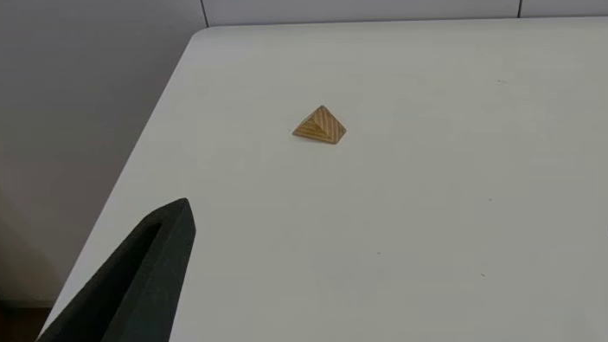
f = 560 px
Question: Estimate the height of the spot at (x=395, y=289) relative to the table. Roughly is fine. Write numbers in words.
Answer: Zero millimetres.

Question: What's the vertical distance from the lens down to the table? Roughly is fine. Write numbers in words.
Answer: Three hundred nineteen millimetres.

